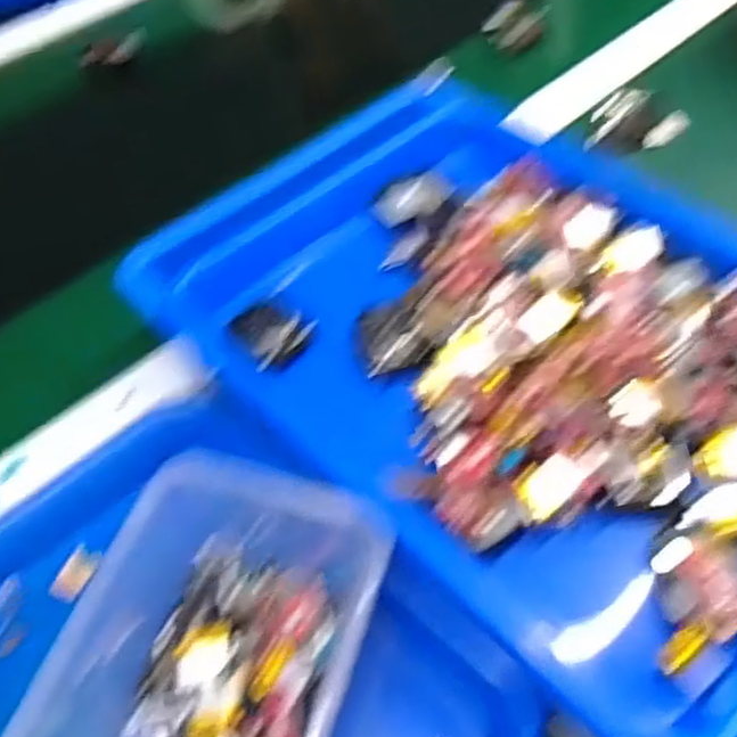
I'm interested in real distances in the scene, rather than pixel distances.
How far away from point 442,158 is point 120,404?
0.240m

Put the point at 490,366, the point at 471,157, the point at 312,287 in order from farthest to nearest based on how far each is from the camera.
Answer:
the point at 471,157, the point at 312,287, the point at 490,366

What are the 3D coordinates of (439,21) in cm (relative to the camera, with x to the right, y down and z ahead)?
(15.3, -75.2, 175.3)

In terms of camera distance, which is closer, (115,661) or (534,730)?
(534,730)

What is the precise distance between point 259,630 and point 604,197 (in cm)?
29.2

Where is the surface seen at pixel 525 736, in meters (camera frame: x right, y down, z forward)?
(0.062, 0.146, 0.326)

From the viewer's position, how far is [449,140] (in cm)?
49.9

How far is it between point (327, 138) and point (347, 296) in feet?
0.496

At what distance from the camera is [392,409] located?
398 millimetres

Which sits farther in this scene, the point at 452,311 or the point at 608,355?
the point at 452,311

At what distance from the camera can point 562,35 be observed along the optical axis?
1.067 metres

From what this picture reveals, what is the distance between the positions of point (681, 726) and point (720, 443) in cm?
12.3

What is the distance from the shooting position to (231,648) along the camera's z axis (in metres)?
0.354

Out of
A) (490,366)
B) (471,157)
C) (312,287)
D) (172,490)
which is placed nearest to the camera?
(172,490)

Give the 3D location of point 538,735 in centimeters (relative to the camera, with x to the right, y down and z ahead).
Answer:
(6.7, 14.5, 32.4)

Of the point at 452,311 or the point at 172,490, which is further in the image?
the point at 452,311

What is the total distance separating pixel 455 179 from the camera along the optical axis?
1.591 feet

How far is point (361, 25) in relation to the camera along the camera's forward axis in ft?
4.491

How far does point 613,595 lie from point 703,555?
41mm

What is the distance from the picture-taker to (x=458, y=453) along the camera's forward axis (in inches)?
14.36

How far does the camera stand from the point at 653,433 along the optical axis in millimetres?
357

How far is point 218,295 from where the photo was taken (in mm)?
429

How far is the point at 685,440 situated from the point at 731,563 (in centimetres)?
5.9
